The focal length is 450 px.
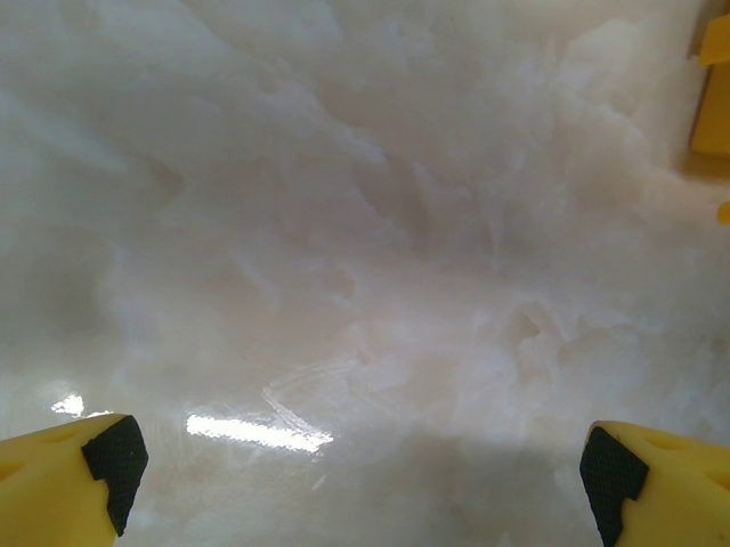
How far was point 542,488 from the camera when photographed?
0.556 feet

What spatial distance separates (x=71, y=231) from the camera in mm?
109

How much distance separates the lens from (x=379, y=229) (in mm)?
131

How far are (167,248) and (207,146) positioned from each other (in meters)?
0.028

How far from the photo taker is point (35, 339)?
0.111 m

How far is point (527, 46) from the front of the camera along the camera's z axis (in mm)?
132

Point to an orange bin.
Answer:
[714, 97]

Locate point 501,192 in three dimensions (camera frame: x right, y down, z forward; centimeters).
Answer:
(4.5, -2.7, 14.0)

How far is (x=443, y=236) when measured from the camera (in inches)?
5.39

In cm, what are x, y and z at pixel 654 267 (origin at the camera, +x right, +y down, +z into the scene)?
(10.9, -0.4, 16.3)

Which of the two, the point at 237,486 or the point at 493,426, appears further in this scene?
the point at 493,426

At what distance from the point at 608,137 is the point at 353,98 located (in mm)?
88

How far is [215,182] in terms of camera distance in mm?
116

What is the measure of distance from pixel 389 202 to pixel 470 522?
0.121 meters

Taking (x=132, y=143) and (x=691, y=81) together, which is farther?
(x=691, y=81)

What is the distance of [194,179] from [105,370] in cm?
5.6

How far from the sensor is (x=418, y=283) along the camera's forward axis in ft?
0.452

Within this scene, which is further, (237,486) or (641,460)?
(237,486)
